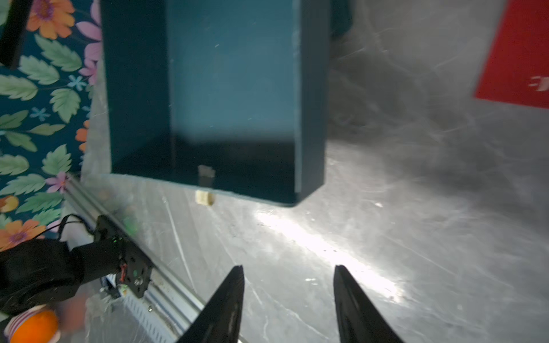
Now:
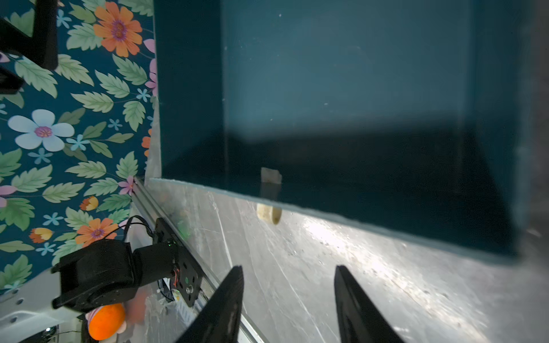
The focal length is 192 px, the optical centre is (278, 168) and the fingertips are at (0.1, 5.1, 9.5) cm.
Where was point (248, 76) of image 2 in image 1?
[191, 88]
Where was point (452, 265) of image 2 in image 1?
[339, 230]
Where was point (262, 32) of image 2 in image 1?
[202, 54]
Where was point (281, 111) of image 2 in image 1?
[220, 120]
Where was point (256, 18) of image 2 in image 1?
[197, 40]
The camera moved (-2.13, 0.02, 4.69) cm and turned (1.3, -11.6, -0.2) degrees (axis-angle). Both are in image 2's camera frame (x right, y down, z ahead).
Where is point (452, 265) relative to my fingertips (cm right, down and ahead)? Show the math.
Same point in image 1: (339, 230)
Lens distortion: small
Corrected for the turn = (339, 230) rotated by (-1.3, 11.6, 0.2) degrees = (386, 241)
Parallax in x = 386 - 452 = -66 px
Pixels from centre = 386 - 278 = 108 px
Depth = (focal length × move right - pixels from centre × move ahead) / parallax = (192 × (-2.13) - 108 × 4.69) / (-66) = (-408.96 - 506.52) / (-66) = -915.48 / (-66) = 13.9 cm
Right of the camera ≈ 12.6 cm
Down from the camera ≈ 6.5 cm
From the fingertips = (right, down, depth) - fingertips = (12.6, 6.5, 13.9) - (0.1, 5.1, 9.5) = (12.5, 1.4, 4.4) cm
Between the fingers? no
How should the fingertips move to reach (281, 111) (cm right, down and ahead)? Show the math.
Same point in image 1: (220, 120)
Lens distortion: small
Corrected for the turn = (220, 120) rotated by (-1.3, 11.6, 0.2) degrees = (261, 126)
Parallax in x = 261 - 281 = -20 px
Pixels from centre = 261 - 278 = -17 px
Depth = (focal length × move right - pixels from centre × move ahead) / parallax = (192 × (-2.13) - (-17) × 4.69) / (-20) = (-408.96 - (-79.73)) / (-20) = -329.23 / (-20) = 16.5 cm
Right of the camera ≈ 0.3 cm
Down from the camera ≈ -4.5 cm
From the fingertips = (right, down, depth) - fingertips = (0.3, -4.5, 16.5) - (0.1, 5.1, 9.5) = (0.2, -9.6, 7.0) cm
Between the fingers? no
